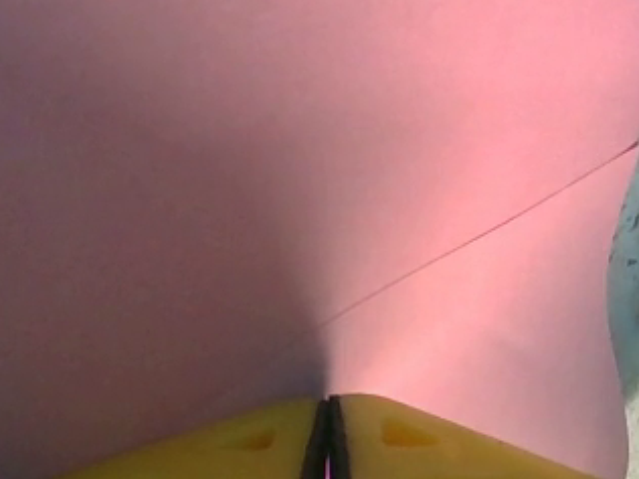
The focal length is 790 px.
Input: What is the distance between the camera and point 437,285? Round it.
Output: 10 centimeters
Input: What is the distance between the camera and point 413,469? Round it.
Output: 7 centimeters
Input: What is the distance between the camera and point 482,395? Round it.
Output: 12 centimeters
Input: What is the distance between the camera and point 221,382? Round it.
Output: 8 centimeters
Input: What is the distance between the camera and point 229,13? Round it.
Output: 6 centimeters
Input: What is the distance between the camera and point 589,124? Round it.
Output: 11 centimeters
